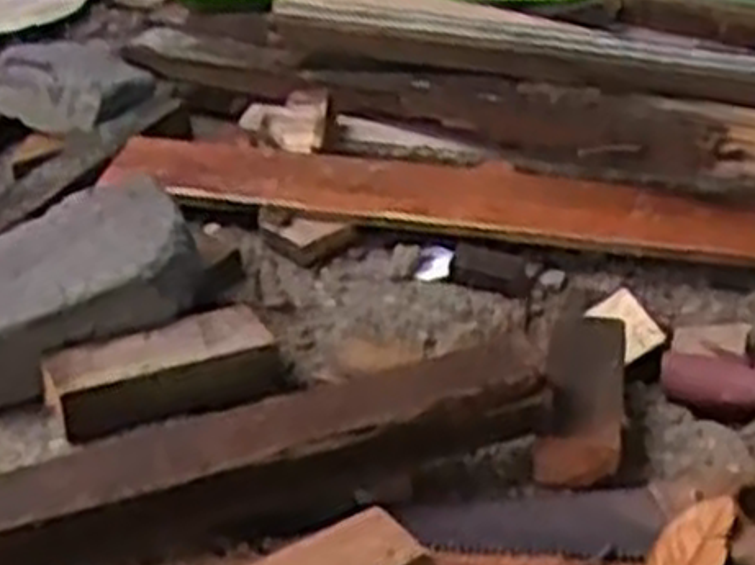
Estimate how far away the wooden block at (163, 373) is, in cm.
94.4
